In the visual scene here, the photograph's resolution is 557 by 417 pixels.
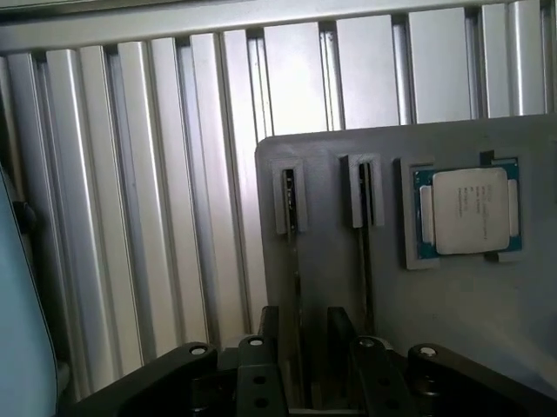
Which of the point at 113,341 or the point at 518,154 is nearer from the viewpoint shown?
the point at 518,154

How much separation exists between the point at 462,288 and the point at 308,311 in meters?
0.086

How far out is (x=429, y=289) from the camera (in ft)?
0.614

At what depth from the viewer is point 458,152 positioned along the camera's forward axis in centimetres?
18.3

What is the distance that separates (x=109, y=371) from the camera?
0.197 metres

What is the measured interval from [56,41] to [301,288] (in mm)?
194

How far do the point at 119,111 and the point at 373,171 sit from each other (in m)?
0.143

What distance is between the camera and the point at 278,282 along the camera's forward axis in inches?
7.47

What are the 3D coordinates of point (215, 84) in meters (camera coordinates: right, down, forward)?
(-0.035, -0.071, 0.190)

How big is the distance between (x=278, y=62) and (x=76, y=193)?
0.446ft

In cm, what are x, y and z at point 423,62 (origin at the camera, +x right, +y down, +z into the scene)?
(8.0, -8.3, 18.7)

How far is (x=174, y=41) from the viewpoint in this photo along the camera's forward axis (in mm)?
189

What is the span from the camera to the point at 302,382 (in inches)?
7.48

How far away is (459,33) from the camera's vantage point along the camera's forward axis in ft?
0.611

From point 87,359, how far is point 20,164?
118 millimetres

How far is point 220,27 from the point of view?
0.615 feet

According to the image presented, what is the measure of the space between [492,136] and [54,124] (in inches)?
9.54

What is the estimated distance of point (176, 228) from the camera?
19.4cm

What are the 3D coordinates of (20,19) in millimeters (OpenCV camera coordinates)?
(-144, -108, 190)
